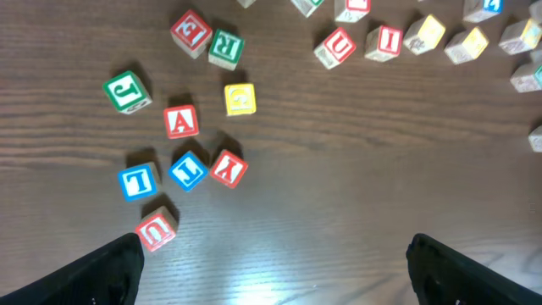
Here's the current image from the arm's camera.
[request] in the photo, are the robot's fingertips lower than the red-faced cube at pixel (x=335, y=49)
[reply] Yes
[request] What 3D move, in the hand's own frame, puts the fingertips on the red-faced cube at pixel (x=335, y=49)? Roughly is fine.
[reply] 70 mm right, 40 mm up and 256 mm forward
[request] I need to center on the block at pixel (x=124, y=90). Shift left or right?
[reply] Left
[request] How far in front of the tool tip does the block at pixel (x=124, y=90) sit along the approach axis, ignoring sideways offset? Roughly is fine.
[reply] 190 mm
